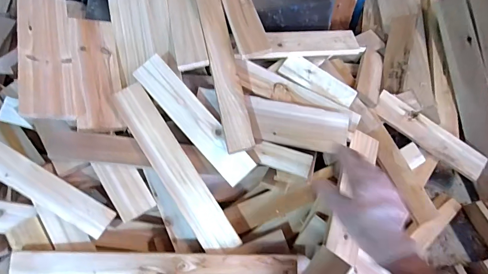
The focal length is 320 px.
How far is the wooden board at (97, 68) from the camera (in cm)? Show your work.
Endpoints: (93, 20), (101, 131)
Real size ≈ 20.8 cm
Size in pixels = sqrt((101 - 93)^2 + (131 - 20)^2) = 111 px
Distance = focal length * real size / size in pixels = 320 * 20.8 / 111 = 60.0 cm
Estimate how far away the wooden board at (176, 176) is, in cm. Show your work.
Endpoints: (123, 89), (225, 248)
Real size ≈ 33.1 cm
Size in pixels = sqrt((225 - 123)^2 + (248 - 89)^2) = 189 px
Distance = focal length * real size / size in pixels = 320 * 33.1 / 189 = 56.0 cm
